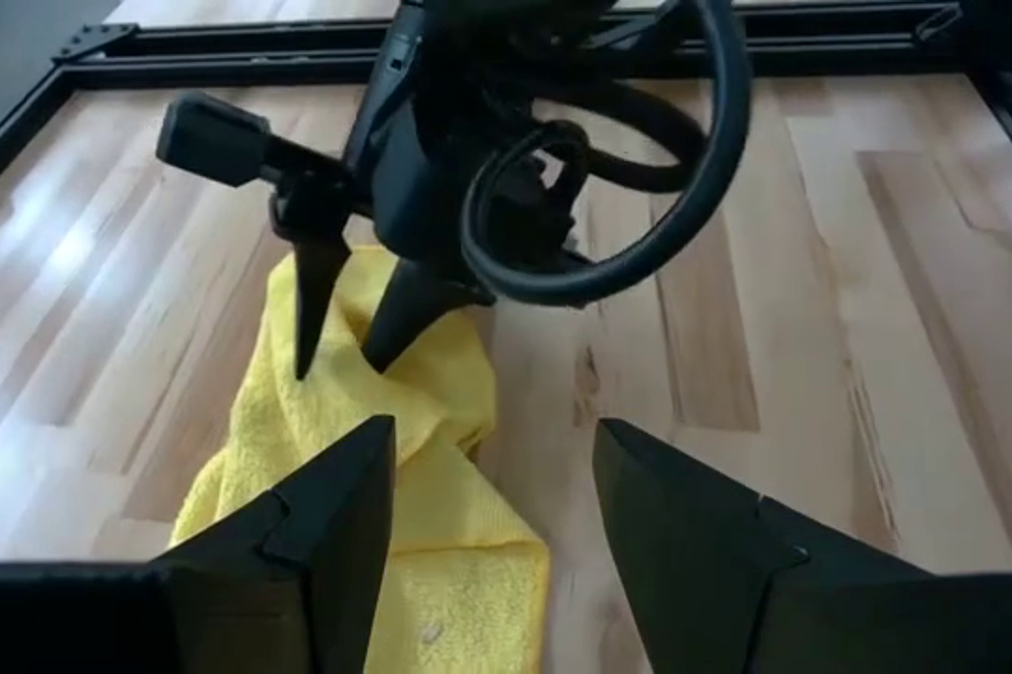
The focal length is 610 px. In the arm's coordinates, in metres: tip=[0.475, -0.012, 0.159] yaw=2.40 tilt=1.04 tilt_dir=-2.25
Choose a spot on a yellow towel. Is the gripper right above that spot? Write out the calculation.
Yellow towel: pixel (460, 615)
Going straight down, the gripper lands at: (524, 656)
Error right in the image ≈ -0.024 m
Error up in the image ≈ 0.016 m
Image right, in the arm's axes = (cos(yaw), sin(yaw)) = (cos(2.40), sin(2.40)) = (-0.737, 0.675)
Image up, in the arm's axes = (-sin(yaw), cos(yaw)) = (-0.675, -0.737)
Move = error right × image right + error up × image up = -0.024 × (-0.737, 0.675) + 0.016 × (-0.675, -0.737) = (0.007, -0.028) m
Goal = tip + move = (0.475, -0.012) + (0.007, -0.028) = (0.482, -0.040) m
Length of the move = √(0.007² + (-0.028)²) = 0.029 m
Lined up (within 0.02 m)? 0.029 ≥ 0.02, so no
